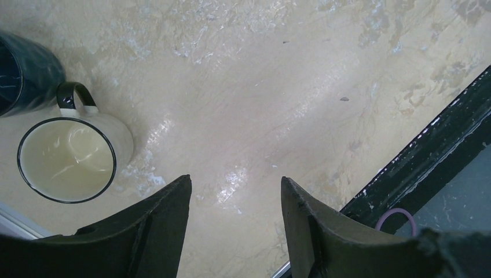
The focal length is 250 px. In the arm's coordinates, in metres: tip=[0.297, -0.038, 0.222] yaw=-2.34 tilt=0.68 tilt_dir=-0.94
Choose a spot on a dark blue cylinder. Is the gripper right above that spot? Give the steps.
Dark blue cylinder: at (23, 69)
Spot straight below the gripper: (221, 132)
Gap right in the picture ≈ -0.185 m
Gap up in the picture ≈ 0.073 m
Picture right, in the arm's axes = (cos(yaw), sin(yaw)) = (cos(-2.34), sin(-2.34)) = (-0.696, -0.718)
Picture up, in the arm's axes = (-sin(yaw), cos(yaw)) = (0.718, -0.696)
Move = gap right × picture right + gap up × picture up = -0.185 × (-0.696, -0.718) + 0.073 × (0.718, -0.696) = (0.181, 0.082) m
Target = tip + move = (0.297, -0.038) + (0.181, 0.082) = (0.478, 0.044) m
Distance to move = √(0.181² + 0.082²) = 0.199 m
Lined up (within 0.02 m)? 0.199 ≥ 0.02, so no
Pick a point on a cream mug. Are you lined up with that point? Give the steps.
Cream mug: at (66, 159)
Spot straight below the gripper: (221, 132)
Gap right in the picture ≈ -0.194 m
Gap up in the picture ≈ -0.028 m
Picture right, in the arm's axes = (cos(yaw), sin(yaw)) = (cos(-2.34), sin(-2.34)) = (-0.696, -0.718)
Picture up, in the arm's axes = (-sin(yaw), cos(yaw)) = (0.718, -0.696)
Move = gap right × picture right + gap up × picture up = -0.194 × (-0.696, -0.718) + (-0.028) × (0.718, -0.696) = (0.115, 0.159) m
Target = tip + move = (0.297, -0.038) + (0.115, 0.159) = (0.412, 0.121) m
Distance to move = √(0.115² + 0.159²) = 0.196 m
Lined up (within 0.02 m)? 0.196 ≥ 0.02, so no
